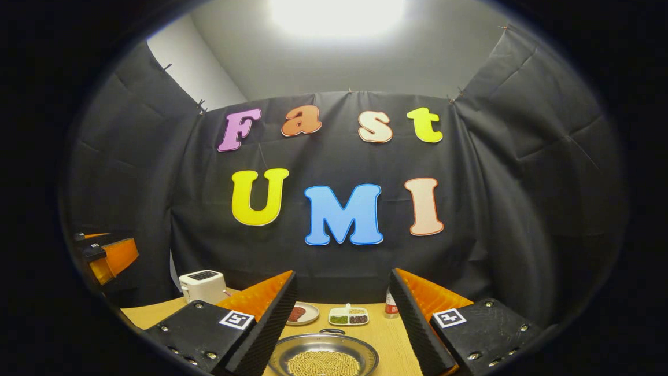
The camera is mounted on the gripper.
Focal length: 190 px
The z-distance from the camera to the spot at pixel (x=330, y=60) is 1.793 m.
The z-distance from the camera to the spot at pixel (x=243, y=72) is 1.900 m.
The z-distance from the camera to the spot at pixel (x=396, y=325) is 0.476 m.
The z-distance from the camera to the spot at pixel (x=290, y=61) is 1.798 m.
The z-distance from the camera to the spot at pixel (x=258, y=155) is 0.968 m.
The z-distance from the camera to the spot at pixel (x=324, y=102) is 1.054 m.
